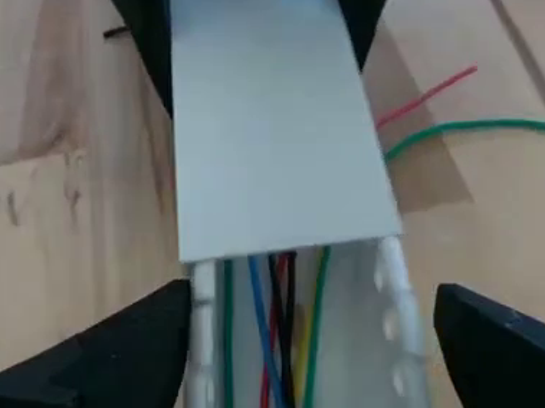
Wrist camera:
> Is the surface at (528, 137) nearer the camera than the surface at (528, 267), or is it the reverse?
the surface at (528, 267)
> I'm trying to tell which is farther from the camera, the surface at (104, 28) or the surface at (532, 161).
the surface at (104, 28)
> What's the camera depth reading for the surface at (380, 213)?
roughly 101 mm
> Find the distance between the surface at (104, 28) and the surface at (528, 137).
roughly 191 mm
